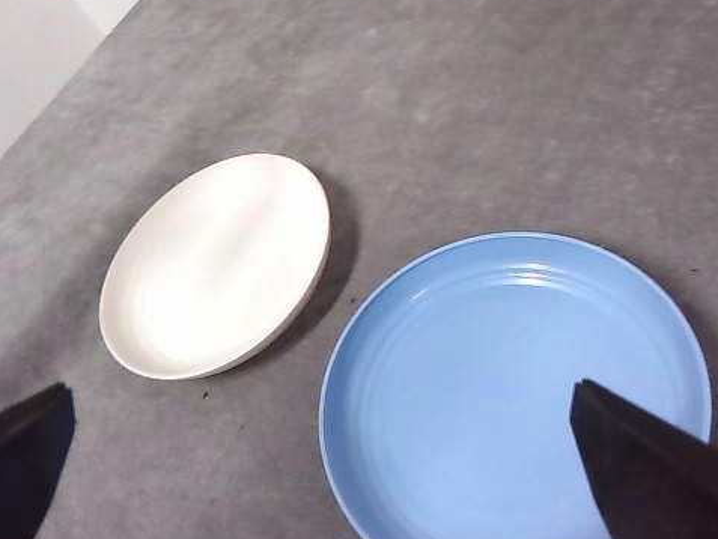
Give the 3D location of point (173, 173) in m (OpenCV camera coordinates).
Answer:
(-0.173, -0.090, 0.624)

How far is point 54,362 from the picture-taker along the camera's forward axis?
0.55m

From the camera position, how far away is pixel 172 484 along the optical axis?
0.44 metres

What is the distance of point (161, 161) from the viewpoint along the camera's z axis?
0.64 meters

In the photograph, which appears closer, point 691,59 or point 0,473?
point 0,473

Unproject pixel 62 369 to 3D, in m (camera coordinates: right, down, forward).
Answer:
(-0.239, 0.081, 0.541)

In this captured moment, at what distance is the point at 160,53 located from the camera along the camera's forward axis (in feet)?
2.50

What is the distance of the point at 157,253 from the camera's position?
549mm

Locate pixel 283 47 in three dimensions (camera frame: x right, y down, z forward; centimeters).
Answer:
(-7.5, -22.1, 66.3)

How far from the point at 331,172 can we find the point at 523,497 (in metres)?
0.29

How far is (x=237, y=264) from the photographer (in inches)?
20.37

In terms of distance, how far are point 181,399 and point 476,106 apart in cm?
30.5

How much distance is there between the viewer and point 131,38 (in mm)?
812

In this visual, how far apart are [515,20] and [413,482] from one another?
0.37m

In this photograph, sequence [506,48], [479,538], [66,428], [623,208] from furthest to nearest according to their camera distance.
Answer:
1. [506,48]
2. [623,208]
3. [479,538]
4. [66,428]

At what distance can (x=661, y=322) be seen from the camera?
1.161ft

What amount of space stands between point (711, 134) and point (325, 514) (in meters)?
0.32

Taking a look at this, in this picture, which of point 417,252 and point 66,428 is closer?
point 66,428

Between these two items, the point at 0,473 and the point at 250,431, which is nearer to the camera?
the point at 0,473

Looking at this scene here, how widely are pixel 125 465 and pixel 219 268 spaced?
6.13 inches

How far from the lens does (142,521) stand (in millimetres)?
434

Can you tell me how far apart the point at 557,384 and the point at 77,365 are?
1.213ft

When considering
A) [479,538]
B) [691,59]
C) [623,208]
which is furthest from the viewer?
[691,59]
